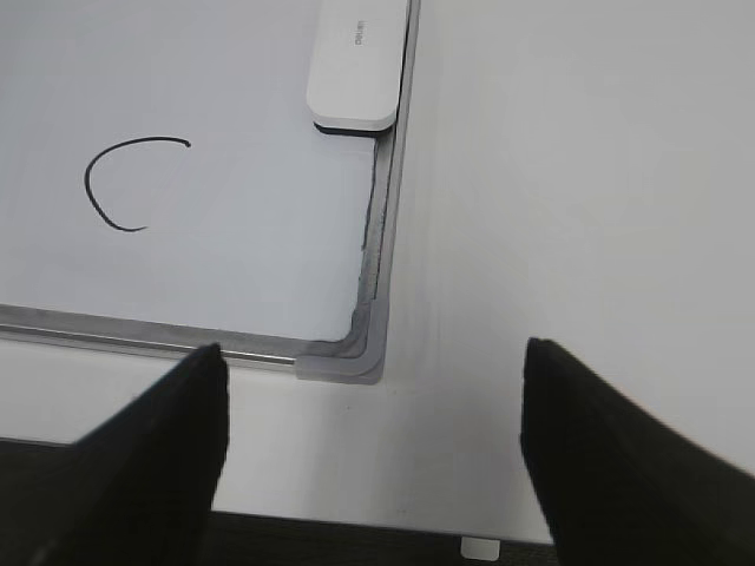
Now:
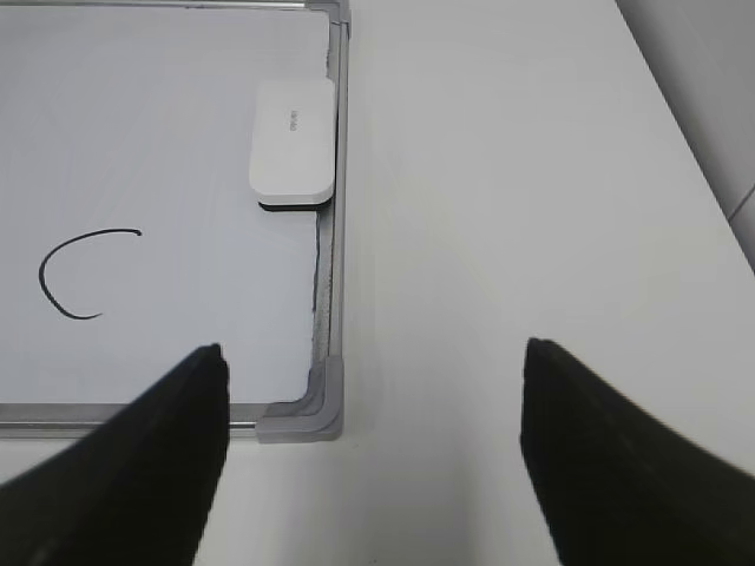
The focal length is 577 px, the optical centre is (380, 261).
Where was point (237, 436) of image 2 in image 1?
[276, 370]
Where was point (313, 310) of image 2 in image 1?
[362, 248]
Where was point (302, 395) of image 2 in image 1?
[344, 336]
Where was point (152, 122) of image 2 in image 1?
[207, 21]
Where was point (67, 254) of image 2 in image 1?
[114, 159]
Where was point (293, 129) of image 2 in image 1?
[358, 42]
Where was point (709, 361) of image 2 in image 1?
out of view
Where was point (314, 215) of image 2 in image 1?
[372, 142]
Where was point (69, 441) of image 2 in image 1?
[107, 355]
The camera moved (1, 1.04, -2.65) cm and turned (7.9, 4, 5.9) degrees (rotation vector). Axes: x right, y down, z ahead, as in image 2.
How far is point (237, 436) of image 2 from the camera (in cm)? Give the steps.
In image 1: (276, 370)
Lens distortion: small
Corrected for the turn = (276, 370) rotated by (-7.9, -4, -5.9) degrees = (246, 470)
Parallax in y = 470 - 436 = 34 px
Pixels from centre = 470 - 261 = 209 px
Depth = (focal length · move down - pixels from centre · move ahead) / parallax = (577 · 1.04 - 209 · (-2.65)) / 34 = (600.08 - (-553.85)) / 34 = 1153.93 / 34 = 33.9 cm
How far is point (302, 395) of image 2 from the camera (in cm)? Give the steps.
In image 1: (344, 336)
Lens distortion: small
Corrected for the turn = (344, 336) rotated by (-7.9, -4, -5.9) degrees = (314, 425)
Parallax in y = 425 - 395 = 30 px
Pixels from centre = 425 - 261 = 164 px
Depth = (focal length · move down - pixels from centre · move ahead) / parallax = (577 · 1.04 - 164 · (-2.65)) / 30 = (600.08 - (-434.6)) / 30 = 1034.68 / 30 = 34.5 cm
